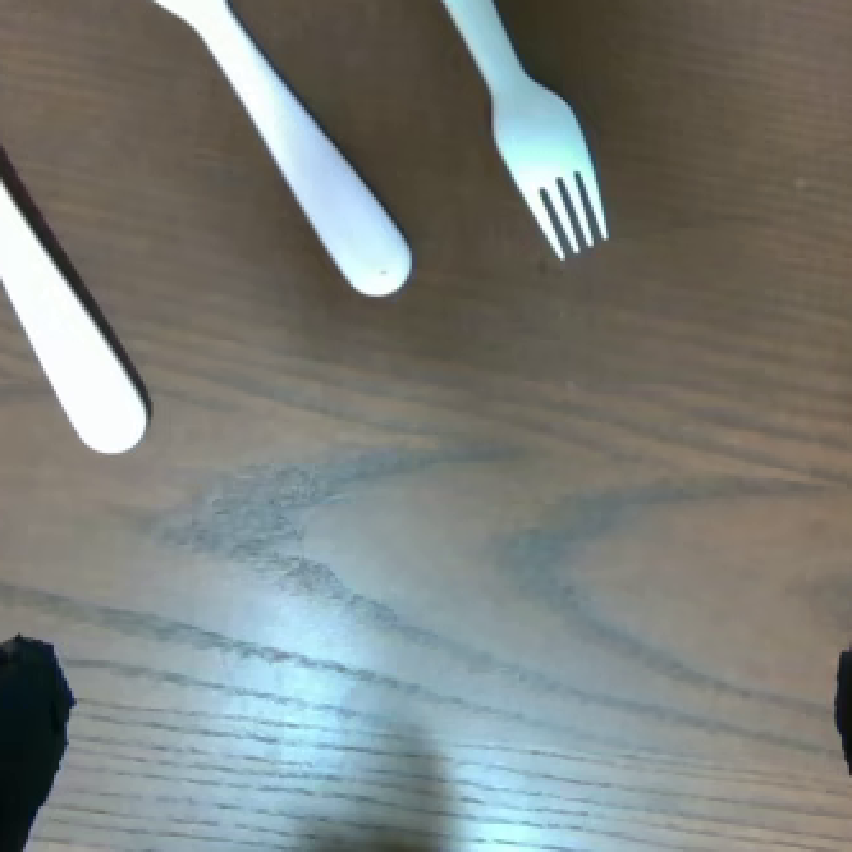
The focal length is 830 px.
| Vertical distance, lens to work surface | 0.269 m |
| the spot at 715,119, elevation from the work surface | 0.000 m |
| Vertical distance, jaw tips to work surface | 0.175 m |
